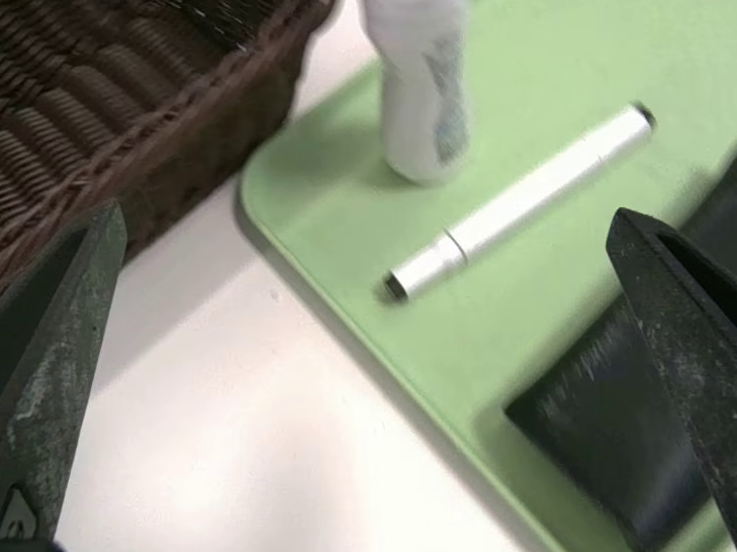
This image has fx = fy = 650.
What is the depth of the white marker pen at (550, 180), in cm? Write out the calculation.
Real size ~ 15.0 cm
Opposite edges: (391, 293), (648, 112)
Size in the image = sqrt((648 - 391)**2 + (293 - 112)**2) = 314 px
Depth = focal length * real size / size in the image = 650 * 15.0 / 314 = 31.1 cm
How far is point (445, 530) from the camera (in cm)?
25.9
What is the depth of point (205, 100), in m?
0.26
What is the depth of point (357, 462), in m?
0.28
